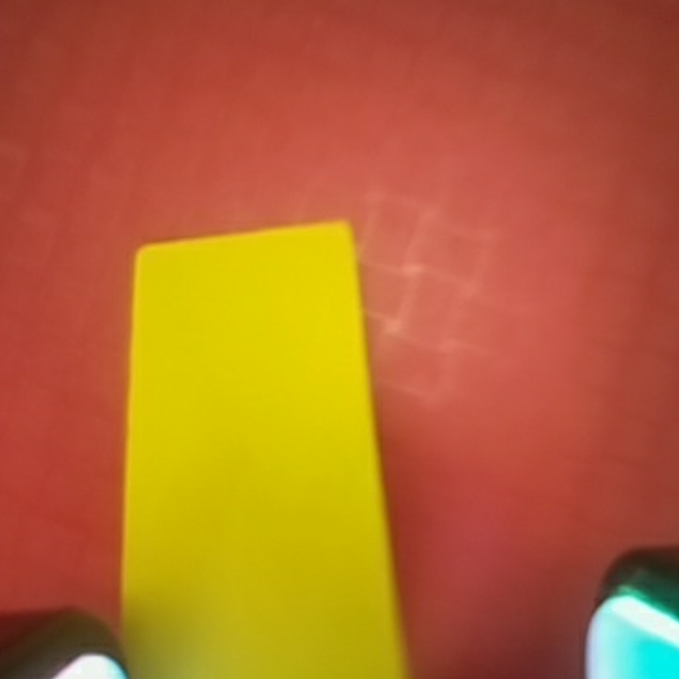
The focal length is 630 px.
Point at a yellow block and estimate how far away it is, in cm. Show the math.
Pixel: (257, 578)
Edge pixels: (124, 538), (384, 501)
Size in the image = √((384 - 124)² + (538 - 501)²) = 263 px
True size ≈ 3.1 cm
Distance = focal length × true size / size in the image = 630 × 3.1 / 263 = 7.4 cm
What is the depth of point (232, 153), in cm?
9.2
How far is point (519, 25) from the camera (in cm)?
9.1
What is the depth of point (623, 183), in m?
0.091
